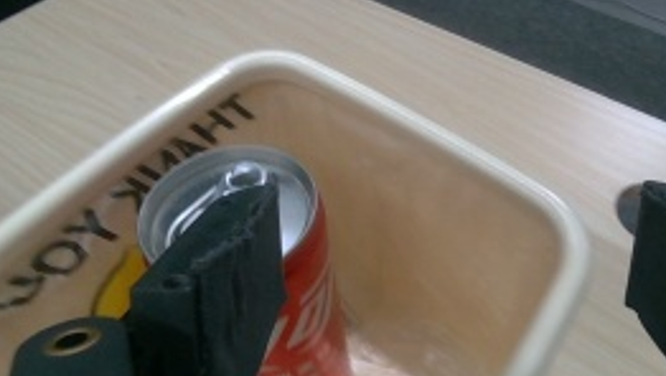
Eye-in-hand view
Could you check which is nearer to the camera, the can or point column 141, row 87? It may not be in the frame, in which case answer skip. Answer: can
